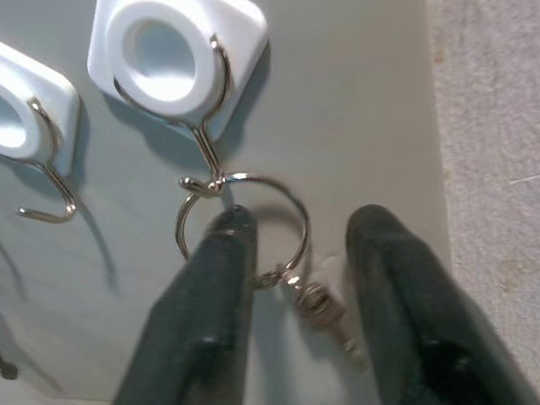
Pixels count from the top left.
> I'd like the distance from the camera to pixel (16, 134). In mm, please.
113
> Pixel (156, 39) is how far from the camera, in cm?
8.6
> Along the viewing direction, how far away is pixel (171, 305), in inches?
2.6
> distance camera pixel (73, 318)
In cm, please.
19.1
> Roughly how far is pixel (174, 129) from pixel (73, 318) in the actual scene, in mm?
140
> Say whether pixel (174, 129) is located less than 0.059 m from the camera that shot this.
no
